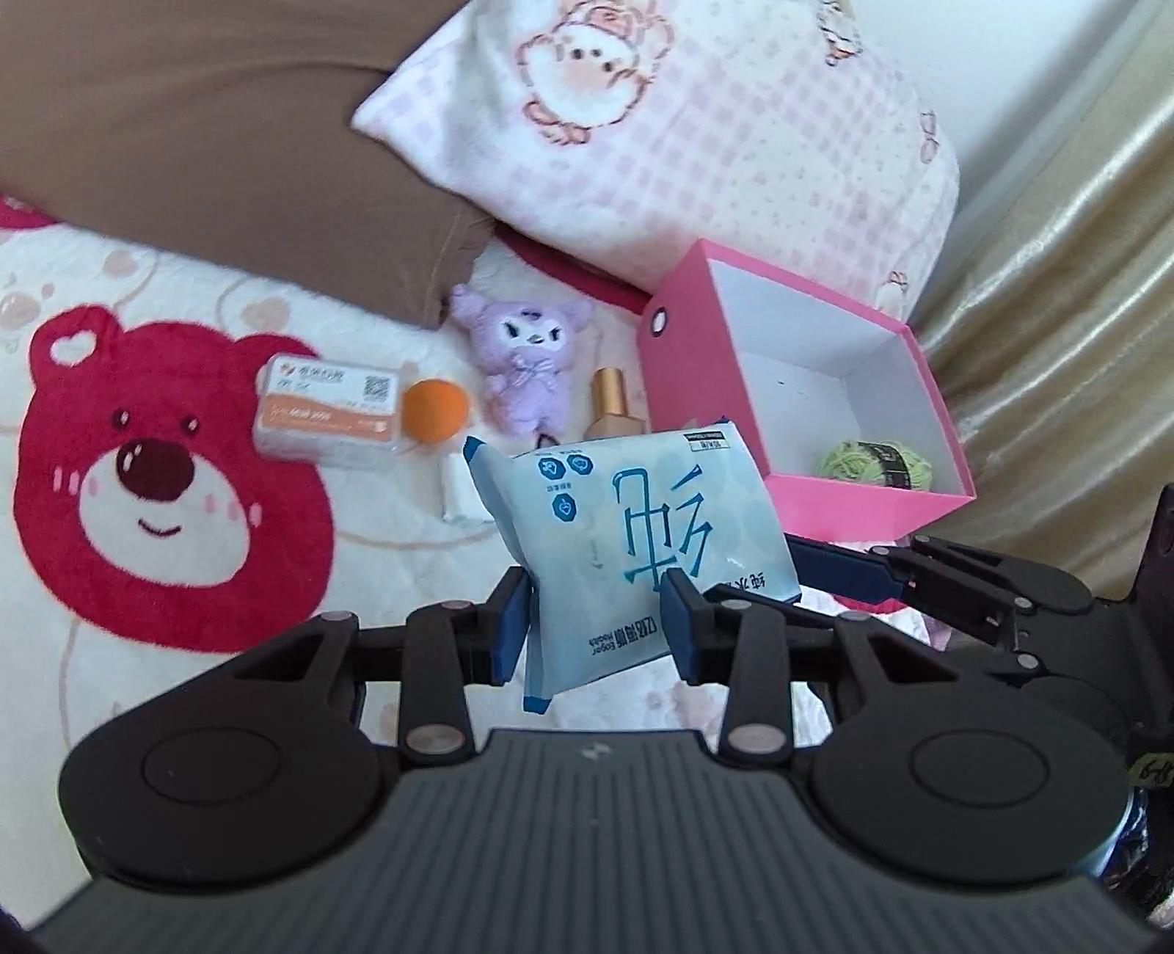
**Question:** Sweeping a vertical line from the image's left edge toward its right, would it reach the green yarn ball at column 853, row 461 before the purple plush at column 523, row 346?
**Answer:** no

**Question:** If this photo were rotated 90 degrees counterclockwise, would the orange sponge at column 434, row 409 be above or below the green yarn ball at column 853, row 461?
**Answer:** below

